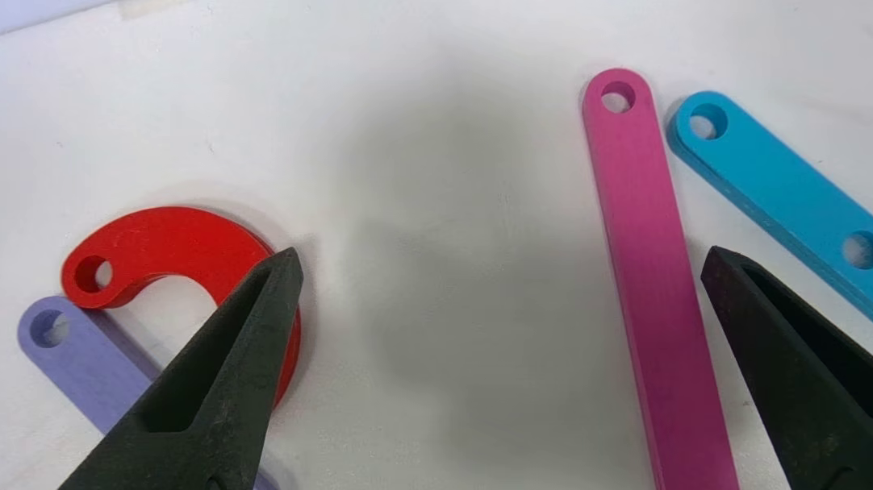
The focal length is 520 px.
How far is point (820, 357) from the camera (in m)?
0.088
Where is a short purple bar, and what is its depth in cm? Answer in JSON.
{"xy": [85, 363], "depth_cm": 13.6}
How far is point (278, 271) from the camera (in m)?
0.108
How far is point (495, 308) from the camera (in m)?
0.140
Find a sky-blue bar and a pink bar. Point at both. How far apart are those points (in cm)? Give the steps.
Sky-blue bar: at (827, 234), depth ≈ 13.3 cm
Pink bar: at (658, 314), depth ≈ 13.4 cm
Gap in the image plane ≈ 4.8 cm
Depth gap = 13.4 - 13.3 = 0.1 cm
Straight-line distance = √(gap in the image plane² + depth gap²) = √(4.8² + 0.1²) = 4.8 cm
